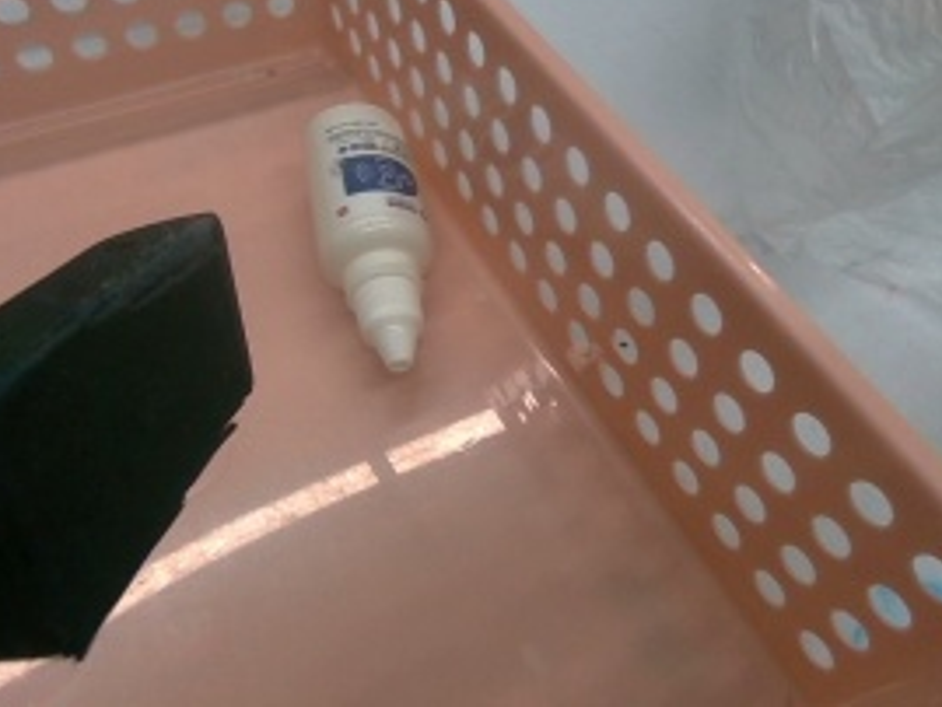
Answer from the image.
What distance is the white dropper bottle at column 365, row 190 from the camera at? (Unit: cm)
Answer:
20.2
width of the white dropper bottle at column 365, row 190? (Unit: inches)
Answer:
1.1
